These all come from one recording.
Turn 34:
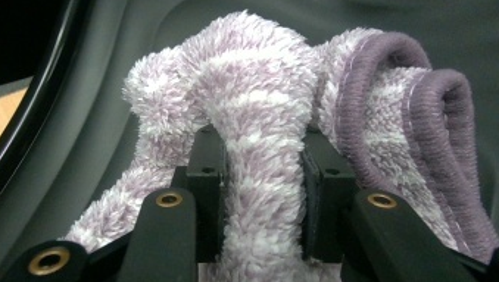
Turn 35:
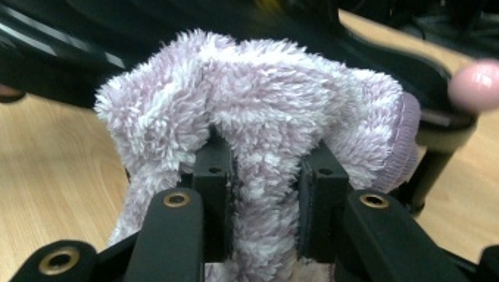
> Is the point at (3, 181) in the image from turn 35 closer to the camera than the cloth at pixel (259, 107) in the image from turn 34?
no
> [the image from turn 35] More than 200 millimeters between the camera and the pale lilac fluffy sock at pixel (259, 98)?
no
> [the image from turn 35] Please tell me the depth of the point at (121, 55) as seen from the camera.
103 millimeters
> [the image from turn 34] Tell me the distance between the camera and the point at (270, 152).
90 millimeters
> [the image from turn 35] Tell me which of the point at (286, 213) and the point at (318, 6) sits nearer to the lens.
the point at (286, 213)
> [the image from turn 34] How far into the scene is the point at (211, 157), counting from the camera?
87 millimeters
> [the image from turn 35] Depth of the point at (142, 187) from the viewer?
96 millimeters
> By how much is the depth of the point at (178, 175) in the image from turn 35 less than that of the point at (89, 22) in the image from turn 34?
61 millimeters
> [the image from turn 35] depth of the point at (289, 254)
89 millimeters
